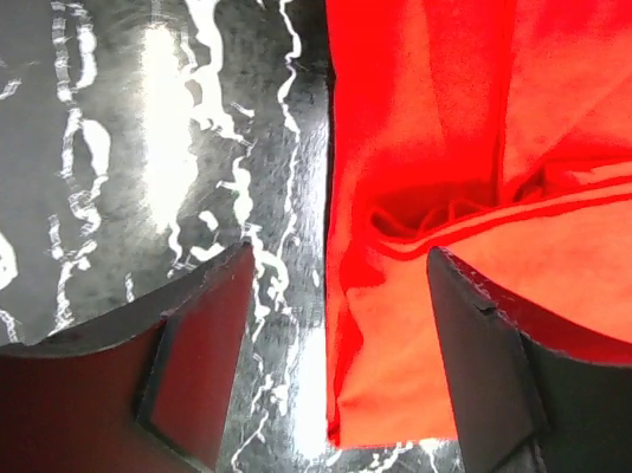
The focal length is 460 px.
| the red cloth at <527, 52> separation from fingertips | 5.0 in |
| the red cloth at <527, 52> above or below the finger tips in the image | above |
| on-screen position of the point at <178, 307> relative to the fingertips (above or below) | below |
